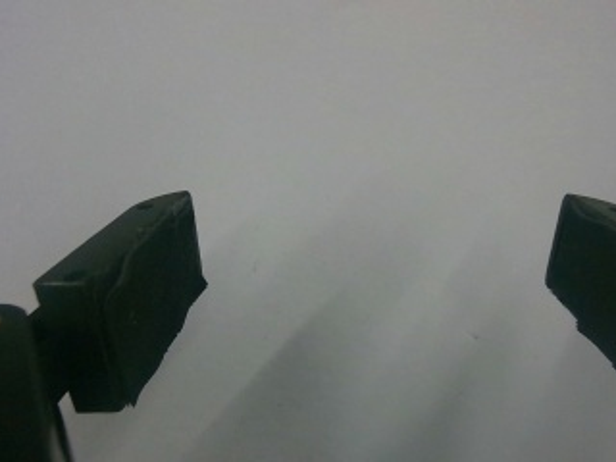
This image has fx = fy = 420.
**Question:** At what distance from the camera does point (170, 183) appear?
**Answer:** Approx. 17.2 centimetres.

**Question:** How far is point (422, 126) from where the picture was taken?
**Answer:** Approx. 18.3 centimetres.

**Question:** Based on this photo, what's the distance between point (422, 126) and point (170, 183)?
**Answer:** Approx. 11.0 centimetres.

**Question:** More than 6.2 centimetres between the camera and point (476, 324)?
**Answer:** Yep.

